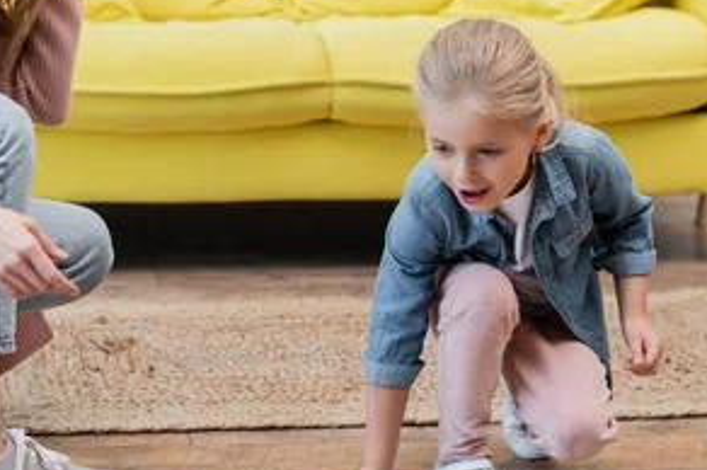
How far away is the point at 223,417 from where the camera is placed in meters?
2.26

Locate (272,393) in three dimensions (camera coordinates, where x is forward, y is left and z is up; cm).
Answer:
(236, 11, -21)

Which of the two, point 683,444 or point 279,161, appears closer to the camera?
point 683,444

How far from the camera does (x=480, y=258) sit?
1.92m

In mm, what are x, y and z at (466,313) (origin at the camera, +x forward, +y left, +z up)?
(1860, -116, -81)

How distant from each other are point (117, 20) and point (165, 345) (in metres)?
0.89

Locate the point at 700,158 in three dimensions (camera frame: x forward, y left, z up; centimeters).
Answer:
(317, -61, 13)

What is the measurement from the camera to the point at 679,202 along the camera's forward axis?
385 centimetres

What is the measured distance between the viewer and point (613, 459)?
214 centimetres

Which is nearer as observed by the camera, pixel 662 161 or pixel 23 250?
pixel 23 250

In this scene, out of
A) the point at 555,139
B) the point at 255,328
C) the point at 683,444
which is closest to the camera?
the point at 555,139

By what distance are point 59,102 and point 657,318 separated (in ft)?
3.56

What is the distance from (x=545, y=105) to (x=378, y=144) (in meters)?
1.33

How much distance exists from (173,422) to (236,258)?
1.06 m

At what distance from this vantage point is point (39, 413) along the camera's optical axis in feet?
7.50

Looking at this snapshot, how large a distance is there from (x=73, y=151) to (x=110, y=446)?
981 millimetres

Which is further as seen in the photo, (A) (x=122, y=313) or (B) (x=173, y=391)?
(A) (x=122, y=313)

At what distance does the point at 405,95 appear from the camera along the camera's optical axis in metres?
3.00

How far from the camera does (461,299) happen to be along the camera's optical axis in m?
1.87

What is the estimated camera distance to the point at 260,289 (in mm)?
3026

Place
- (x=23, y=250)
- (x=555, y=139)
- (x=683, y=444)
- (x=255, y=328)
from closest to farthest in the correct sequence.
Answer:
1. (x=23, y=250)
2. (x=555, y=139)
3. (x=683, y=444)
4. (x=255, y=328)

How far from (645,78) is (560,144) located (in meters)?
1.24

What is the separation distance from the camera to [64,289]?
65.0 inches
